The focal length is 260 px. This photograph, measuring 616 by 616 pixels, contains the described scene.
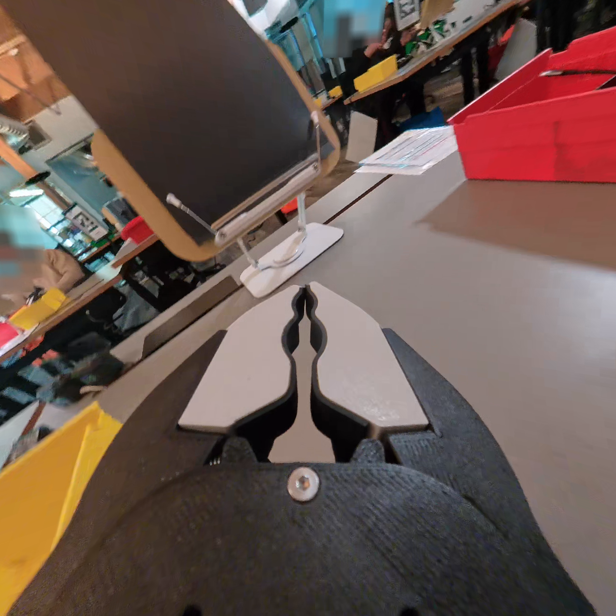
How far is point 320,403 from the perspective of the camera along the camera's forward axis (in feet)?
0.231

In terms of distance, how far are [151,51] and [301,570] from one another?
0.599m

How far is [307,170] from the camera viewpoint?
42.0cm

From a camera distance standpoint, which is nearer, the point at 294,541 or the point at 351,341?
the point at 294,541

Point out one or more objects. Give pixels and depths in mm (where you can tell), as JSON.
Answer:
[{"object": "grey table", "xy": [466, 300], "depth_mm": 283}, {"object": "yellow bin", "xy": [43, 493], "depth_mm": 280}, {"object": "dark tablet", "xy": [173, 110], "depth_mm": 390}, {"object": "red bin", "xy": [540, 133], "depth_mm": 321}, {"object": "clear-sleeved sheet", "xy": [410, 151]}]

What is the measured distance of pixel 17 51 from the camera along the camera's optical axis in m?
3.857

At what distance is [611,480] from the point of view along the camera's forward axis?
0.492 ft

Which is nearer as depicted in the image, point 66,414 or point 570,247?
point 570,247

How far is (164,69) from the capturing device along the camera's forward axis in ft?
1.281

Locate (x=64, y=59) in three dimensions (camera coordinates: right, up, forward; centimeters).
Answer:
(-35.1, 35.9, 37.3)

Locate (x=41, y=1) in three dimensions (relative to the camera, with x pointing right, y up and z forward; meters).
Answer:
(-0.390, 0.448, 0.378)

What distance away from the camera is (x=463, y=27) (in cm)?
211.8

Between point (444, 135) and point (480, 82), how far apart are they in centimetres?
293.0

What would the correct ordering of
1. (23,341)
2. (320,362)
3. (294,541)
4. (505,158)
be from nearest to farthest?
(294,541), (320,362), (505,158), (23,341)

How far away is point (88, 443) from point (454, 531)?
31.5cm

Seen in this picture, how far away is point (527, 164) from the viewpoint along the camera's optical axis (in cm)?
35.9

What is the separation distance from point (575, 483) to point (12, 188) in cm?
737.4

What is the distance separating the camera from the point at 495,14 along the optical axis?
73.93 inches
